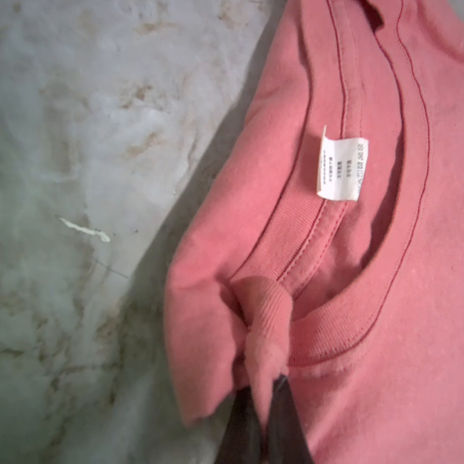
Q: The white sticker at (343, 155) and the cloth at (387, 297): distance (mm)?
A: 60 mm
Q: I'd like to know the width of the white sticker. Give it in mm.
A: 19 mm
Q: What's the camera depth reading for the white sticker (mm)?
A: 111 mm
